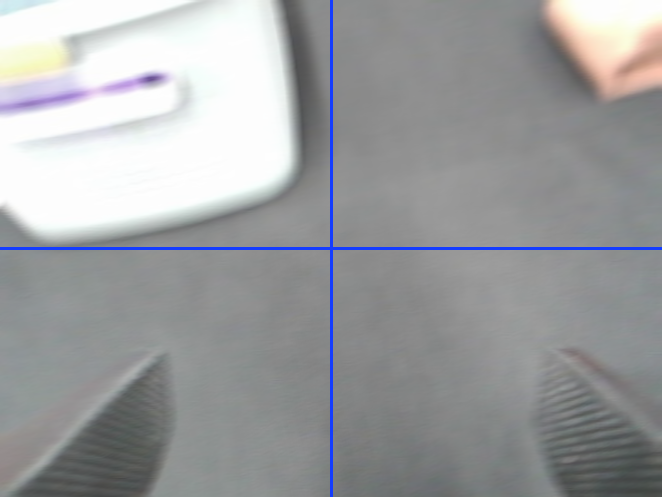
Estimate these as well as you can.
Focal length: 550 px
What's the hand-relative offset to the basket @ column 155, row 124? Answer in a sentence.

I can touch the basket @ column 155, row 124 with my fingertips by moving 4.9 inches left, 0.7 inches up and 10.4 inches forward.

